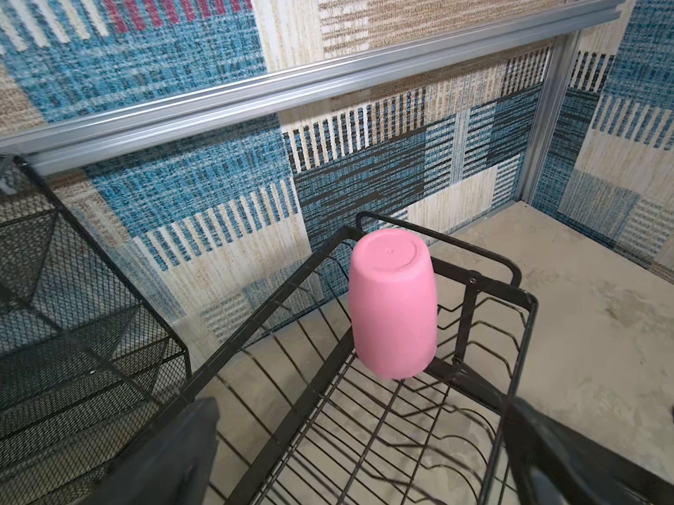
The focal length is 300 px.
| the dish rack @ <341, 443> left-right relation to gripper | Left. |
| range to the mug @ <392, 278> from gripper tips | 12 cm. |
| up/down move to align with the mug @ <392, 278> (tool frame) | 3 cm down. |
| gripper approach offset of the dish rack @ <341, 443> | 18 cm. |
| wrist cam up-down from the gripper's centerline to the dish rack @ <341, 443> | 32 cm down. |
